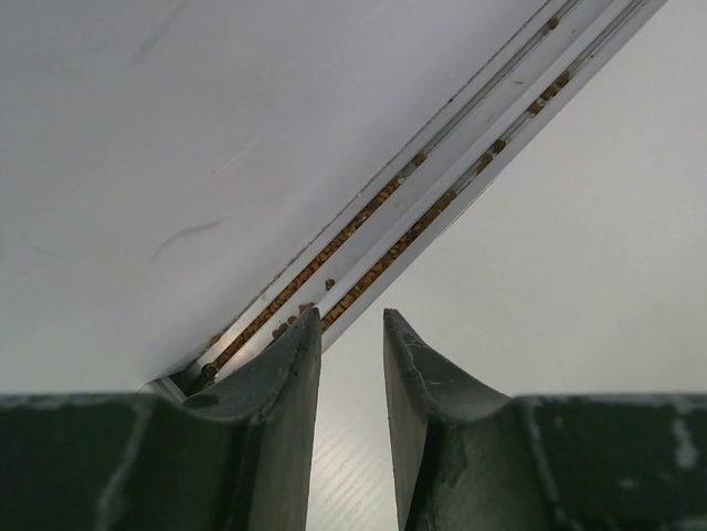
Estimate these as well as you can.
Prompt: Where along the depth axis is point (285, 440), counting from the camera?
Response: About 74 mm.

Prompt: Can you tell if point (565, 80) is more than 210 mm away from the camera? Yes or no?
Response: yes

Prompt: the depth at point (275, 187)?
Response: 214 mm.

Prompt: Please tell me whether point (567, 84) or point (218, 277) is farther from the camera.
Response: It would be point (567, 84).

